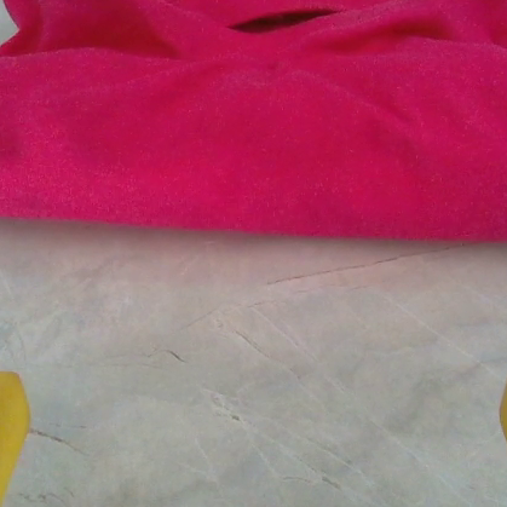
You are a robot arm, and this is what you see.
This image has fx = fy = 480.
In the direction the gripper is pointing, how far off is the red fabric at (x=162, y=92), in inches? 3.7 in
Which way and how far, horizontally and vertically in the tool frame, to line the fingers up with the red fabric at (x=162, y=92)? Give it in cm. Left 3.3 cm / up 4.0 cm
